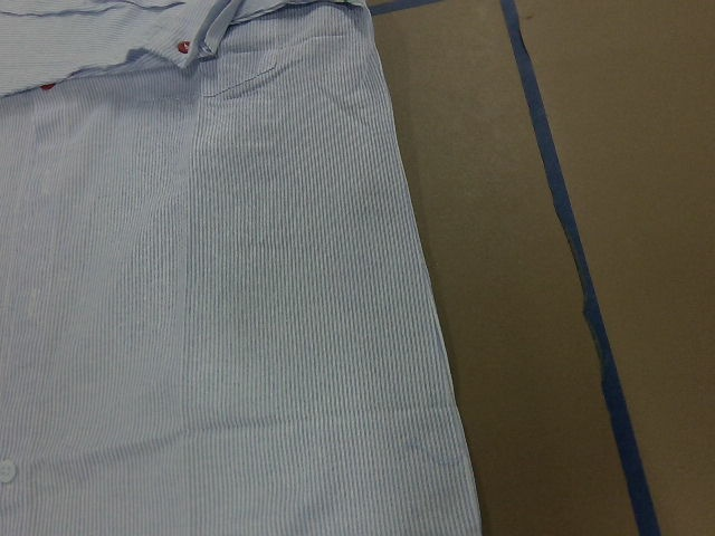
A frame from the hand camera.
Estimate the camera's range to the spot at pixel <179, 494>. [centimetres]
about 29.0 cm

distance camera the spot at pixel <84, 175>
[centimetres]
about 37.8 cm

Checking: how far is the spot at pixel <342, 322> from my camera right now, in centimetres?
about 31.1 cm

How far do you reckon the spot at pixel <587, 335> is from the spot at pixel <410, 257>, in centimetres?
about 10.9 cm

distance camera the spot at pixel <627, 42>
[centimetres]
about 34.8 cm

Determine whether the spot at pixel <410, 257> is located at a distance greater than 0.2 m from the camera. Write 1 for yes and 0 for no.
1

